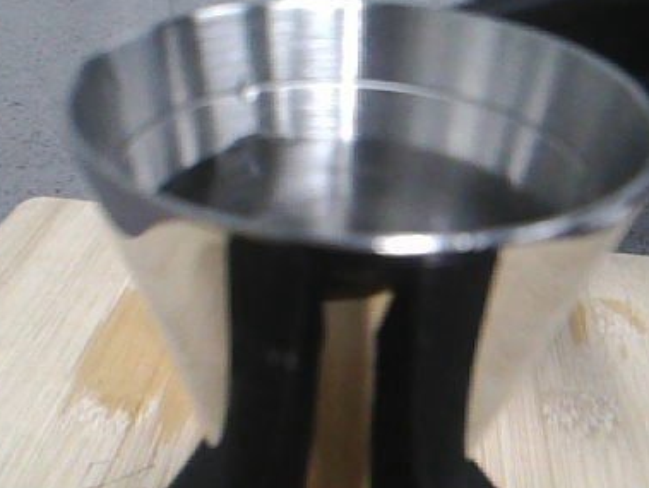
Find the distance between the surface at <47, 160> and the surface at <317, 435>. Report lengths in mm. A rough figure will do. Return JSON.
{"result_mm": 339}

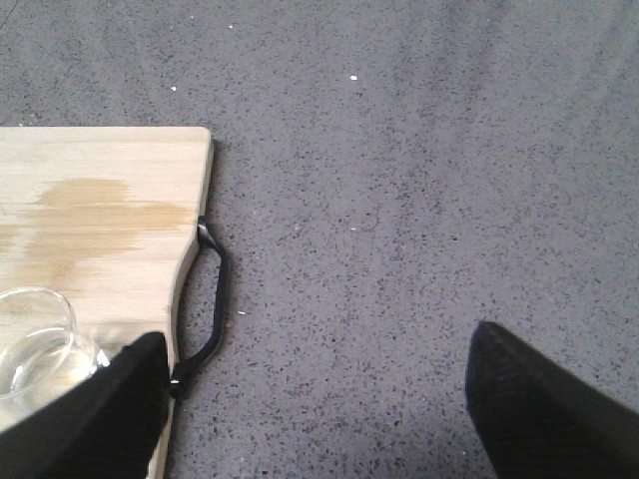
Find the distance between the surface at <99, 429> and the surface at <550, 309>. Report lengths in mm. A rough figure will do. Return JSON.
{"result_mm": 276}

